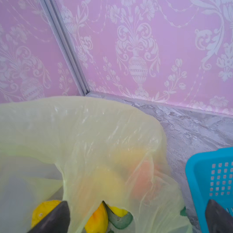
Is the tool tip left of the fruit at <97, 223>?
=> No
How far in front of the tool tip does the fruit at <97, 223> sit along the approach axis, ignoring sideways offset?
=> Roughly 0.101m
